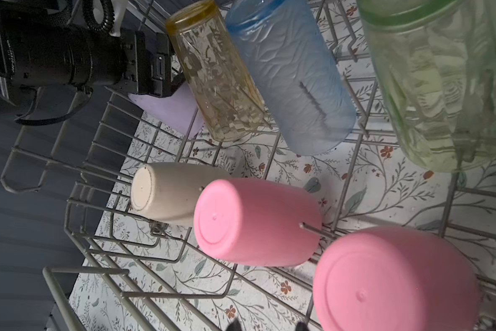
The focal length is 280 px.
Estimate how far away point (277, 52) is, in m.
0.205
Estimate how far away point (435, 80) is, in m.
0.143
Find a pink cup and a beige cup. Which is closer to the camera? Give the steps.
Pink cup: pixel (252, 214), depth: about 21.5 cm
Beige cup: pixel (168, 185), depth: about 28.7 cm
Compare the depths: 21.5 < 28.7
Answer: pink cup
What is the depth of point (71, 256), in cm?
71.4
